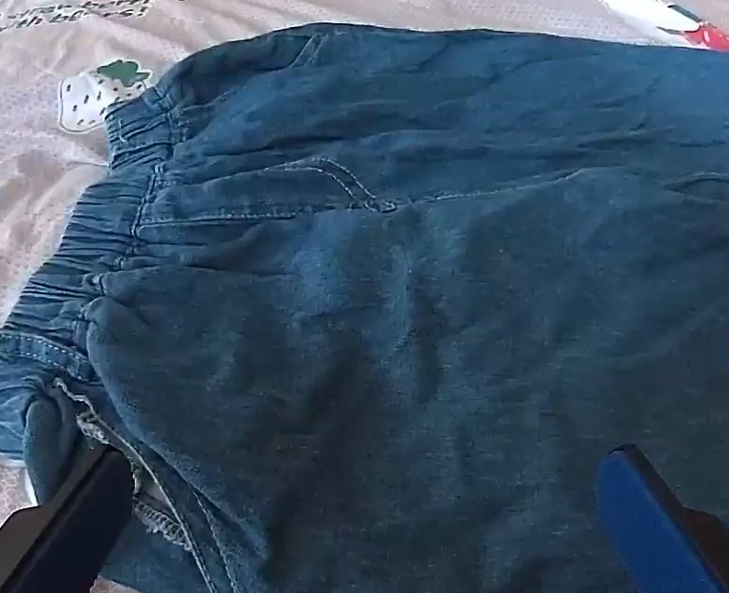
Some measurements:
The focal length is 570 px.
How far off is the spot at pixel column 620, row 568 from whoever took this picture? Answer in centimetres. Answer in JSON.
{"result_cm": 14.3}
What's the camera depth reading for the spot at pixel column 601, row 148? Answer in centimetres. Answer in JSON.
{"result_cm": 27.8}
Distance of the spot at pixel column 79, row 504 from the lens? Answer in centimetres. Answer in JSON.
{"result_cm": 8.3}
